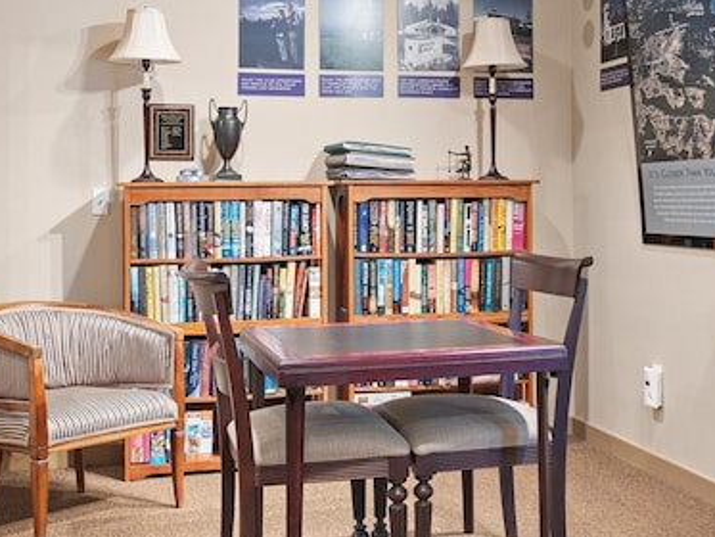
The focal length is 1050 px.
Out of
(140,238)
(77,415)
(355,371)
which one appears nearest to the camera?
(355,371)

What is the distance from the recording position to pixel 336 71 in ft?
16.6

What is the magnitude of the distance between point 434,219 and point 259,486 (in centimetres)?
214

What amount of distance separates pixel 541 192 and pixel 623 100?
72cm

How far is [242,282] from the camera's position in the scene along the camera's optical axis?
4710 mm

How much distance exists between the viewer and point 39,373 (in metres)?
3.78

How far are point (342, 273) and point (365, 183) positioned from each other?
45 centimetres

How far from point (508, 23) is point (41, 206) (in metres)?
2.34

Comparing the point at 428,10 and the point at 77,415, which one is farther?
the point at 428,10

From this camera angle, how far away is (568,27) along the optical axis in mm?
5253

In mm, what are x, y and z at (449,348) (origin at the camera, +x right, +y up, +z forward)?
(260, -224, 2967)

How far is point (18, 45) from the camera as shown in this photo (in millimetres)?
4776

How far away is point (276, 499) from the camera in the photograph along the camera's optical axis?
4226 mm

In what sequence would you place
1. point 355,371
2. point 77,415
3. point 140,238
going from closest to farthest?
point 355,371 < point 77,415 < point 140,238

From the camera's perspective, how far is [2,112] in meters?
4.78

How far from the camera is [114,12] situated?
485 centimetres

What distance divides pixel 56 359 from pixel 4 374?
489 mm

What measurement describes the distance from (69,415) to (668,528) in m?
2.20

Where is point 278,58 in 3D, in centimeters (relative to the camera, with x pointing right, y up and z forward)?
(-37, 100, 498)

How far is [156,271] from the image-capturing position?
4619mm

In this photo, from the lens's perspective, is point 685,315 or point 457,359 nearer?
point 457,359

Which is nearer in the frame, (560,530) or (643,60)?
(560,530)

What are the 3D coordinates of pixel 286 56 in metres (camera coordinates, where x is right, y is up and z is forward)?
(-0.34, 1.01, 4.99)
